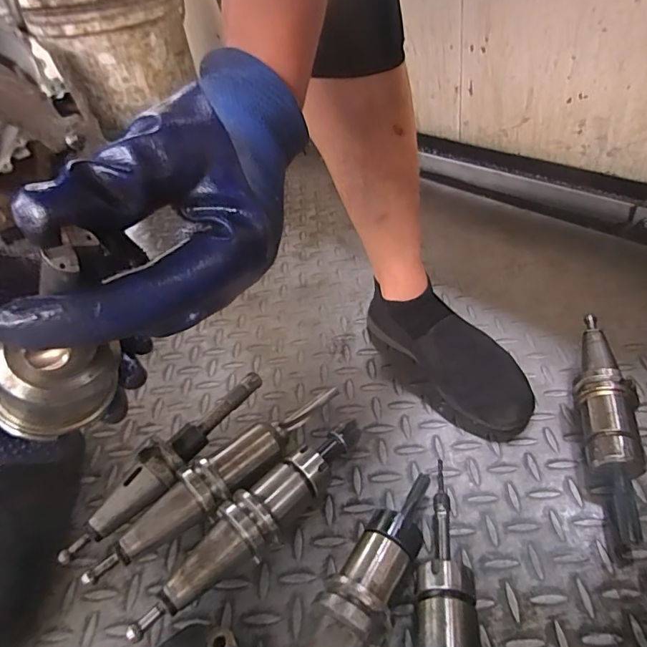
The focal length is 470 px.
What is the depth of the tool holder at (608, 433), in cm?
49.5
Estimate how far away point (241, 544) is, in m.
0.41
